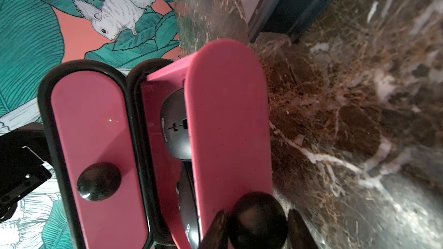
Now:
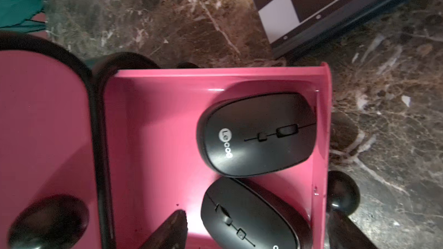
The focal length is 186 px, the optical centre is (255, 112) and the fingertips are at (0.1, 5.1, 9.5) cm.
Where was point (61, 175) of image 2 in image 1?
[111, 149]
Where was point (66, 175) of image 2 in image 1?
[115, 148]
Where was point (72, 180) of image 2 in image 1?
[119, 153]
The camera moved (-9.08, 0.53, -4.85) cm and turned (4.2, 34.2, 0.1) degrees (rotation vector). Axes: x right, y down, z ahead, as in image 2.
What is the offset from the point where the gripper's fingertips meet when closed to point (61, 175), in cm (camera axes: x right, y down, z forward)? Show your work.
Same point in image 1: (111, 149)
Lens distortion: small
With the camera's turn undone = (111, 149) rotated by (-4.2, -34.2, -0.1) degrees = (-337, 237)
Parallax in x = -337 - 61 = -398 px
Pixels from centre = -337 - 255 = -592 px
Depth = (focal length * move right - pixels from centre * move ahead) / parallax = (186 * (-9.08) - (-592) * (-4.85)) / (-398) = (-1688.88 - 2871.2) / (-398) = -4560.08 / (-398) = 11.5 cm
Right of the camera: about -12.0 cm
Down from the camera: about 3.7 cm
Offset = (right, down, depth) - fingertips = (-12.0, 3.7, 11.5) - (0.1, 5.1, 9.5) = (-12.1, -1.4, 2.0) cm
Would the fingertips close on that exact spot? no
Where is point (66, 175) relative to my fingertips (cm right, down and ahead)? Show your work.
Same point in image 1: (115, 148)
Lens distortion: small
With the camera's turn undone = (115, 148) rotated by (-4.2, -34.2, -0.1) degrees = (-310, 231)
Parallax in x = -310 - 66 = -376 px
Pixels from centre = -310 - 255 = -565 px
Depth = (focal length * move right - pixels from centre * move ahead) / parallax = (186 * (-9.08) - (-565) * (-4.85)) / (-376) = (-1688.88 - 2740.25) / (-376) = -4429.13 / (-376) = 11.8 cm
Right of the camera: about -12.0 cm
Down from the camera: about 3.7 cm
Offset = (right, down, depth) - fingertips = (-12.0, 3.7, 11.8) - (0.1, 5.1, 9.5) = (-12.1, -1.4, 2.3) cm
Would the fingertips close on that exact spot? no
